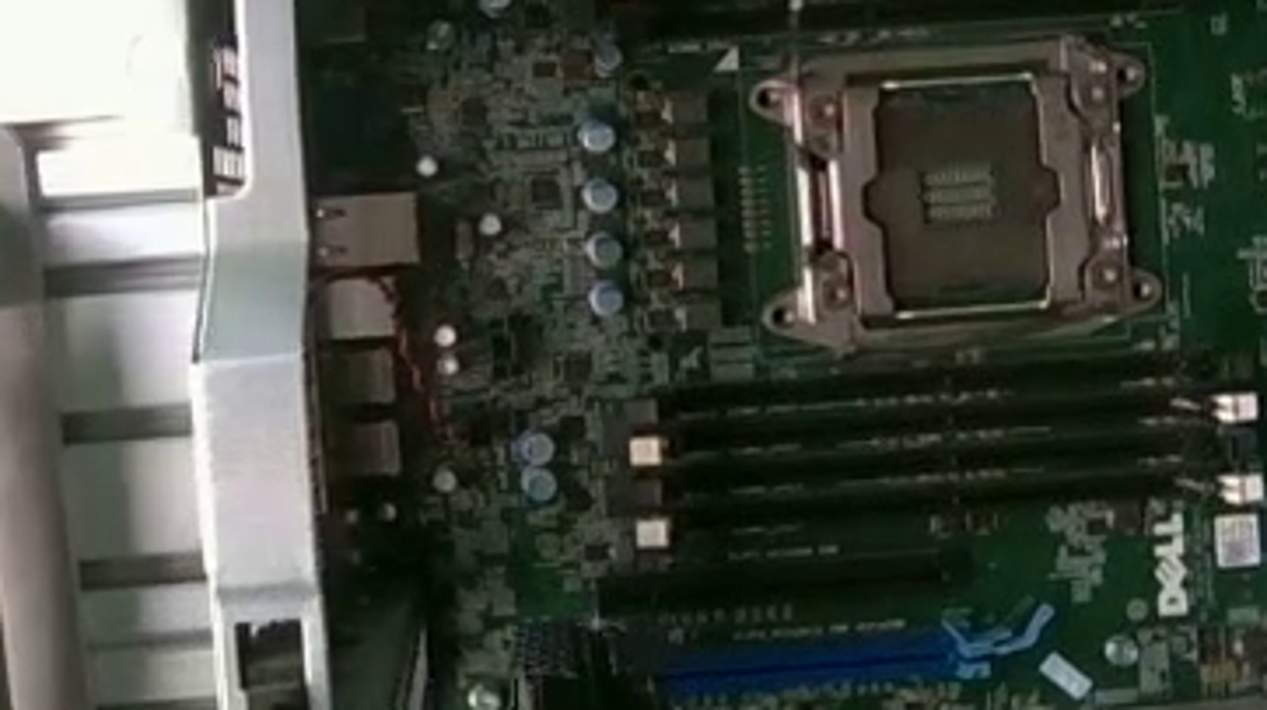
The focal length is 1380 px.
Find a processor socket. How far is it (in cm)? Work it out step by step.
Position in the image: (957, 176)
Edge pixels: (798, 208), (1122, 183)
Size in pixels = sqrt((1122 - 798)^2 + (208 - 183)^2) = 325 px
True size ≈ 8.4 cm
Distance = focal length * true size / size in pixels = 1380 * 8.4 / 325 = 35.7 cm
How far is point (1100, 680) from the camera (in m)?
0.36
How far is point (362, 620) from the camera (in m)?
0.31
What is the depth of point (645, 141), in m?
0.36
